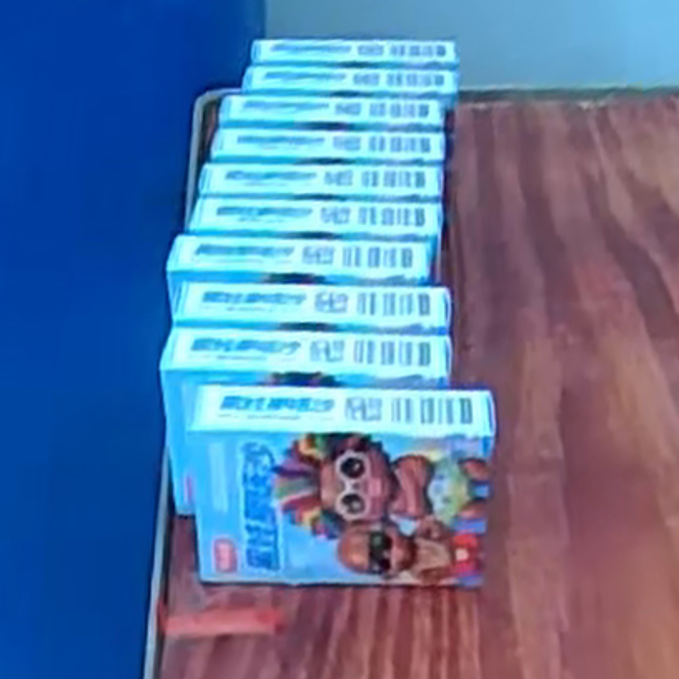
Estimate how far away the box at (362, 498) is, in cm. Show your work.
Edges: (192, 484), (492, 488)
Real size ≈ 9.5 cm
Size in pixels = √((492 − 192)² + (488 − 484)²) = 300 px
Focal length ≈ 1310 px
Depth = focal length × real size / size in pixels = 1310 × 9.5 / 300 = 41.5 cm
